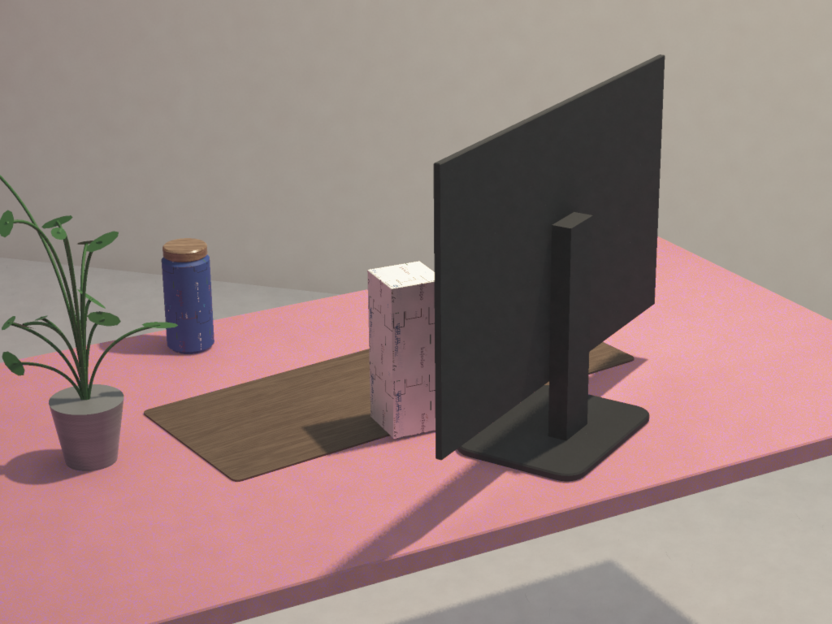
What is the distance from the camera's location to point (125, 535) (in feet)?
6.49

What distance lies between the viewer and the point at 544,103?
14.908 feet

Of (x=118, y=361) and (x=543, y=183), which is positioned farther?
(x=118, y=361)

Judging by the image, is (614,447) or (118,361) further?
(118,361)

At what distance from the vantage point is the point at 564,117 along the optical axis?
2.06 m

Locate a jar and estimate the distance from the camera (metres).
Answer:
(188, 296), 2.416 metres

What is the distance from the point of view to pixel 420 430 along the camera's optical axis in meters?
2.20

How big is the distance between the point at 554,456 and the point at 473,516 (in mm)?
164

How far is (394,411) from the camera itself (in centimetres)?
217.9

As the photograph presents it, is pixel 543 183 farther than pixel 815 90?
No

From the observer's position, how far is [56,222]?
208.7 centimetres

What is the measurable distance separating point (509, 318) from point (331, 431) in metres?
0.31

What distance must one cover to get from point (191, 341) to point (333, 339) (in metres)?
0.20

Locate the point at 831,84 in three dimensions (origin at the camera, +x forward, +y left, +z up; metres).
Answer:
(4.301, -0.994, 0.545)

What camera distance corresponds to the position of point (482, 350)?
199.3cm

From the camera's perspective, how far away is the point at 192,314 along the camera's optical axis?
7.963ft

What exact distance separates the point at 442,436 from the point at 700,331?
2.220ft

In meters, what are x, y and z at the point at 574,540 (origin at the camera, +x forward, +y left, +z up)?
(3.623, -0.318, -0.461)
